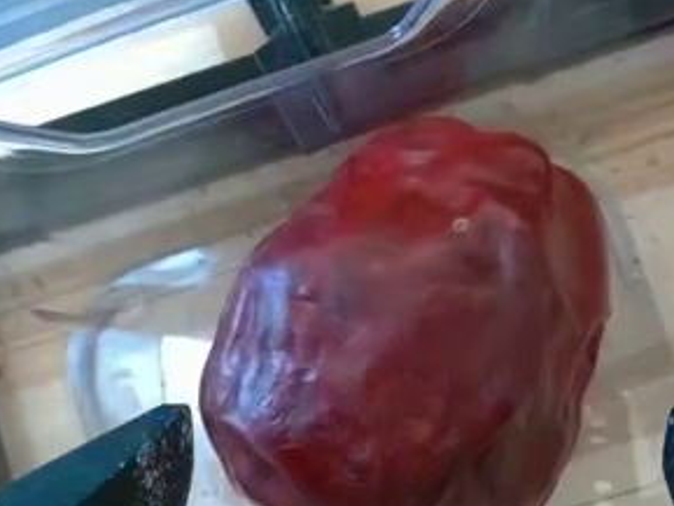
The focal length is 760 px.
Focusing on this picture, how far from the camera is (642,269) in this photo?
0.187 meters

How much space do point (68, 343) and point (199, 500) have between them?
0.053m

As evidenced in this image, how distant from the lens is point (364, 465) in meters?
0.112

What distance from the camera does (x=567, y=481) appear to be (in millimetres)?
181

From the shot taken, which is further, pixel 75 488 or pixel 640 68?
pixel 640 68

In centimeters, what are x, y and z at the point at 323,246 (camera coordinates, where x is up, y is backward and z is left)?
(0.1, -12.6, 0.2)

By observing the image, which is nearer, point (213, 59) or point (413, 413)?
point (413, 413)

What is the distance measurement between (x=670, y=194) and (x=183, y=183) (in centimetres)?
12.4

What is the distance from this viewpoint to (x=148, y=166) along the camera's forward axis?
192 millimetres

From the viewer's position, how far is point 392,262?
120 mm

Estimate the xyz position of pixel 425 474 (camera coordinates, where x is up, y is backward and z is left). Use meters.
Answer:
(-0.034, -0.112, -0.014)

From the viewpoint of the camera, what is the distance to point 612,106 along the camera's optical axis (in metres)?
0.193

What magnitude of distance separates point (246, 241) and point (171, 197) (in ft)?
0.076

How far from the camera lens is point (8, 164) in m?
0.185

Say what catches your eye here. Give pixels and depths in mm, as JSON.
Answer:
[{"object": "red fruit", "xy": [413, 339], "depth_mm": 115}]

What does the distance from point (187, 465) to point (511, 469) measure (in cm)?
5.2

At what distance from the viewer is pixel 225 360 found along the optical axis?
127mm

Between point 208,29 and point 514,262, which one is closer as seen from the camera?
point 514,262
